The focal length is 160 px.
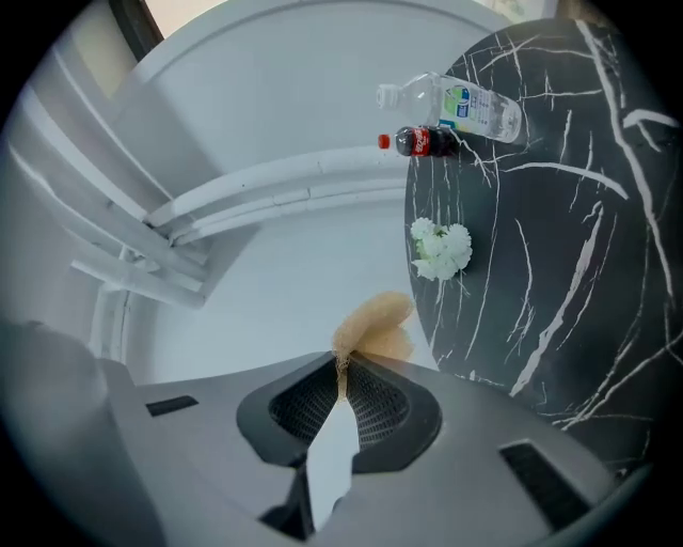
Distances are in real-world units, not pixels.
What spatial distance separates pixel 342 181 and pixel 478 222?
1.751ft

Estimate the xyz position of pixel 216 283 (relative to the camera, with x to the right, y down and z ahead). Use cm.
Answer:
(-84.7, 7.0, 90.7)

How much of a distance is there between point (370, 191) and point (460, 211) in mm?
443

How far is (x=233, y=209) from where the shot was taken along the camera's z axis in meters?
0.62

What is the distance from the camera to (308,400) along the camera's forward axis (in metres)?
0.07

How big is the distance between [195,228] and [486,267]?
113.2 cm

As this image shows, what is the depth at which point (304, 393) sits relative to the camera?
0.07 m

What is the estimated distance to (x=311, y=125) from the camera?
49.9 centimetres

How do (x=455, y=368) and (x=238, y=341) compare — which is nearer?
(x=455, y=368)

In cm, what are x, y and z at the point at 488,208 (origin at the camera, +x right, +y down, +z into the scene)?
(25.5, -11.4, 21.7)

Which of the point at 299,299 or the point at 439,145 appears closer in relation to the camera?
the point at 439,145

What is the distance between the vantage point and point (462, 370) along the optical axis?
1.070 ft

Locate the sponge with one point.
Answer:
(374, 326)

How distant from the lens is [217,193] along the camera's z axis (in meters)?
0.52

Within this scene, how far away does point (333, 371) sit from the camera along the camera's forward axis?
0.315 ft

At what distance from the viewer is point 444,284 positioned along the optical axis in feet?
1.32

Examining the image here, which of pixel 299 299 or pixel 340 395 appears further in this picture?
pixel 299 299

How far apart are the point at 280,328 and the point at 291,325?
0.07 m
